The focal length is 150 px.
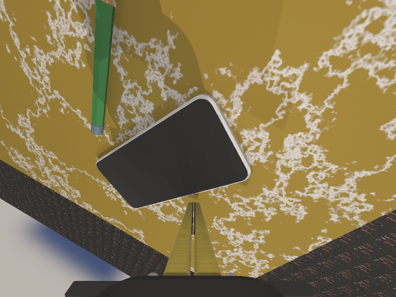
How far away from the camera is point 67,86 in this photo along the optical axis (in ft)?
0.430

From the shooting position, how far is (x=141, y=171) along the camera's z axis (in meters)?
0.142

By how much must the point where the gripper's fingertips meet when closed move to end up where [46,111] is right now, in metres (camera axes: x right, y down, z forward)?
(-0.157, -0.094, 0.013)

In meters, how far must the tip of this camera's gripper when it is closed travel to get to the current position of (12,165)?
0.320

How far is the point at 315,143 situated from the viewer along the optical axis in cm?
9.3

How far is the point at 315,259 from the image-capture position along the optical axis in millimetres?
1412

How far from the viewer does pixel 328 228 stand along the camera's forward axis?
0.118 metres

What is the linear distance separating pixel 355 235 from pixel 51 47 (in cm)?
189.8

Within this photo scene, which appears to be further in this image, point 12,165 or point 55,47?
point 12,165

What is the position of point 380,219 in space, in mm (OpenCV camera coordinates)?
(1311, 510, 1050)

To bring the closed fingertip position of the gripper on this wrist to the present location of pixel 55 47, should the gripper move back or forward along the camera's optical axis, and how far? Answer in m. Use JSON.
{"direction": "back", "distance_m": 0.026}

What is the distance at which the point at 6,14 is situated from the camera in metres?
0.116

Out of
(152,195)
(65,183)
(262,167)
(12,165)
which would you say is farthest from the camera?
(12,165)

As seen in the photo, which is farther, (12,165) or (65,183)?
(12,165)

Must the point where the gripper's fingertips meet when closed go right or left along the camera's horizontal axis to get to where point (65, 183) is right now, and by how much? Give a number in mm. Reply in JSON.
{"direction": "left", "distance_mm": 192}

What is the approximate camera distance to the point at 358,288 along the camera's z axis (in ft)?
4.655

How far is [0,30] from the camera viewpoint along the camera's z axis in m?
0.125

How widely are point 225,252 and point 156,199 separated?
10.8 centimetres

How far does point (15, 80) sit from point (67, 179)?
0.426 feet

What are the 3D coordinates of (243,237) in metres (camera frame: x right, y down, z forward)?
(0.049, 0.094, 0.154)

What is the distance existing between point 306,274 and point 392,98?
2.269 meters

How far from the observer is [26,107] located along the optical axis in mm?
162

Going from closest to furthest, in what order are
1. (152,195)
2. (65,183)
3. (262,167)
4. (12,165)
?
(262,167)
(152,195)
(65,183)
(12,165)

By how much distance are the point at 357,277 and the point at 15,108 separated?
2422 millimetres

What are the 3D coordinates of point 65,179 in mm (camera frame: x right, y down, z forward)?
(-190, 44, 210)

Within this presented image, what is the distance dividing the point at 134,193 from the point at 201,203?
0.075m
